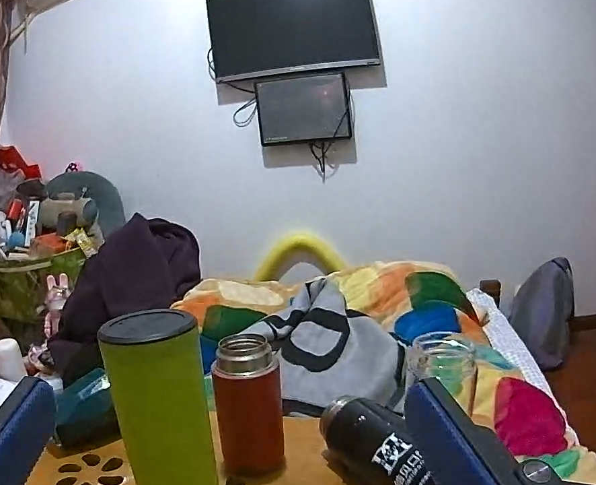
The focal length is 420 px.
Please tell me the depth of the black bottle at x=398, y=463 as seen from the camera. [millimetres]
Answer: about 280 millimetres
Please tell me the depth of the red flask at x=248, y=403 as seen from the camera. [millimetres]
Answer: about 334 millimetres
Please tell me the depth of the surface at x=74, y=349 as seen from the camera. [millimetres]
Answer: about 998 millimetres
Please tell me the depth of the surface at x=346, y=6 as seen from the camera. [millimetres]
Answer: about 1632 millimetres
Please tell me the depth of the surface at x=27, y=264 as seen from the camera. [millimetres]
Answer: about 1614 millimetres
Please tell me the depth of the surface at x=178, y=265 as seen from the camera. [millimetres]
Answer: about 1179 millimetres
